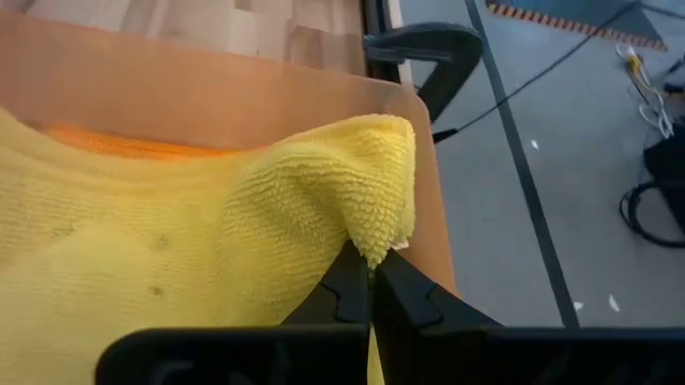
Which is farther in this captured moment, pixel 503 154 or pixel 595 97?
pixel 595 97

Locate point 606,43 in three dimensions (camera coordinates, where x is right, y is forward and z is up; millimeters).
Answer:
(1741, 2250, 995)

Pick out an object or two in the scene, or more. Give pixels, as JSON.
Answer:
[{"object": "orange tray", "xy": [203, 96]}]

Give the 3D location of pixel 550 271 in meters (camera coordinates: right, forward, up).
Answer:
(0.793, 1.301, -0.287)

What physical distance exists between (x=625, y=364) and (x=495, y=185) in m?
1.553

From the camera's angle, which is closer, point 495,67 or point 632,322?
point 632,322

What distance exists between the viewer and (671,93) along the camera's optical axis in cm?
194.9

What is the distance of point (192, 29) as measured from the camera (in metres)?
0.267

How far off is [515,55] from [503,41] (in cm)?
10.6

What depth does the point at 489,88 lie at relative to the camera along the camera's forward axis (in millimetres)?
1716

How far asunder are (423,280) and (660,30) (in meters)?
3.170

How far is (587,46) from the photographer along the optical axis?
2160mm

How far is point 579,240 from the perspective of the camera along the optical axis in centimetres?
140.7

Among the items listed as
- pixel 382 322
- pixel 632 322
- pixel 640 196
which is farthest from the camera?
pixel 640 196

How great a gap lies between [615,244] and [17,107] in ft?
6.067

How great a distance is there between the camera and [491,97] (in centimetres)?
171.5

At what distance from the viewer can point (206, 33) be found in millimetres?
269

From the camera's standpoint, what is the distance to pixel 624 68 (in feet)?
6.978
